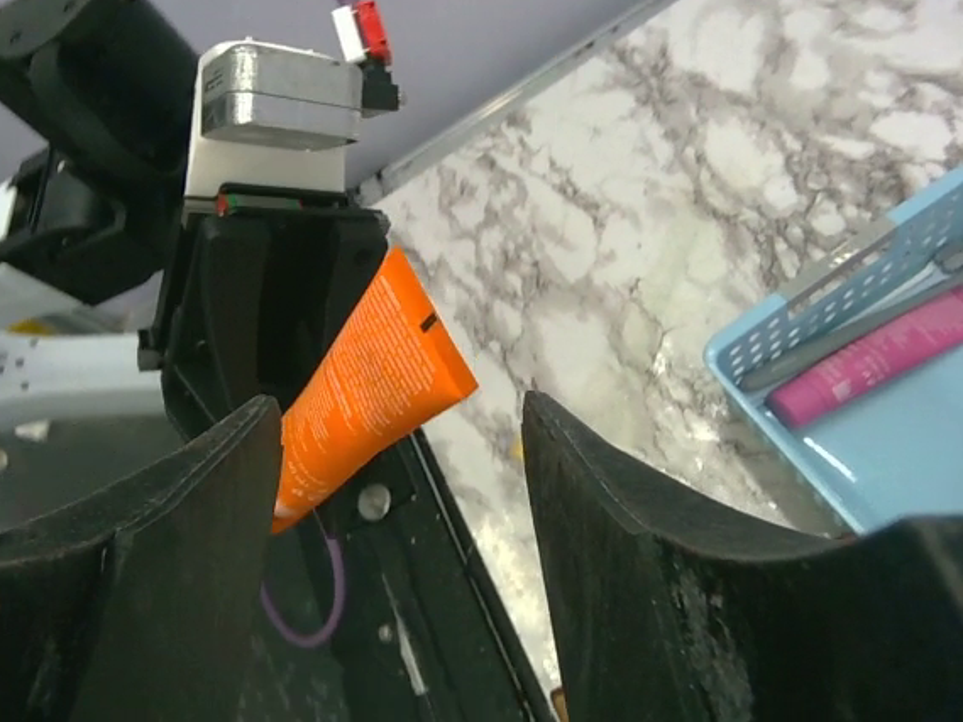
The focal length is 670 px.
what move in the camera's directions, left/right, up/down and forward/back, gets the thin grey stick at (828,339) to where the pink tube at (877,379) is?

right 22 mm, down 26 mm and back 17 mm

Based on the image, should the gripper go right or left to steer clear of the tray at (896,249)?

left

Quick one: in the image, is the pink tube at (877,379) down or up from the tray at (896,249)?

down

